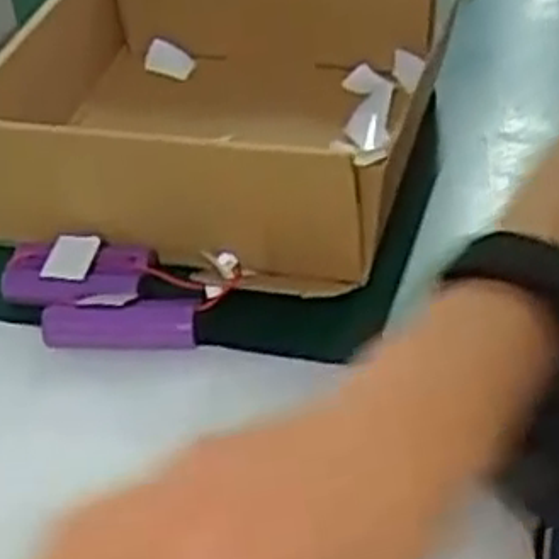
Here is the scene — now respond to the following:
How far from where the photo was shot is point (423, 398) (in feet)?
1.061

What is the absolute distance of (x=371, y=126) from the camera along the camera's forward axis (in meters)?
0.596

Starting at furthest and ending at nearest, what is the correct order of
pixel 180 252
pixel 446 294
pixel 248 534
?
pixel 180 252 > pixel 446 294 > pixel 248 534

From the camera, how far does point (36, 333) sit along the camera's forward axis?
1.542ft

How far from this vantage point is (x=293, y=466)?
0.309 metres

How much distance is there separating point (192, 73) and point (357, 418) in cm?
38.7

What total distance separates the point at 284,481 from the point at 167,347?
0.159 m

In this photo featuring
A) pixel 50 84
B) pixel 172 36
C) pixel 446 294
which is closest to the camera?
pixel 446 294

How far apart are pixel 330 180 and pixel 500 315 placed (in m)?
0.142

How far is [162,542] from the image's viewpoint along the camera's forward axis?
0.303 metres

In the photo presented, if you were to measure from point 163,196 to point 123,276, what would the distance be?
0.135 ft

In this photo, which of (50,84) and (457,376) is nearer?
(457,376)

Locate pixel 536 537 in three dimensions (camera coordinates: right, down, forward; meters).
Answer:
(0.091, 0.091, 0.377)

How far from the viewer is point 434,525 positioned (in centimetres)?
33.2

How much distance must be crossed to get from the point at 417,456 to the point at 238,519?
5.8 cm

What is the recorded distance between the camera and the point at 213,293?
0.463 m

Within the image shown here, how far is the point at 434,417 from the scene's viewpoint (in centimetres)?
32.5

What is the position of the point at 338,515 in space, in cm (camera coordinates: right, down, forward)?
(1.8, 7.0, 31.6)

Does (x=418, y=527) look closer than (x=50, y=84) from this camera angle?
Yes

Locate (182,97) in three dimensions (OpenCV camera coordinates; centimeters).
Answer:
(-5.9, -11.0, 65.7)

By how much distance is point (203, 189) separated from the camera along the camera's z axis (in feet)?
1.583

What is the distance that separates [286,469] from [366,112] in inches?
13.02
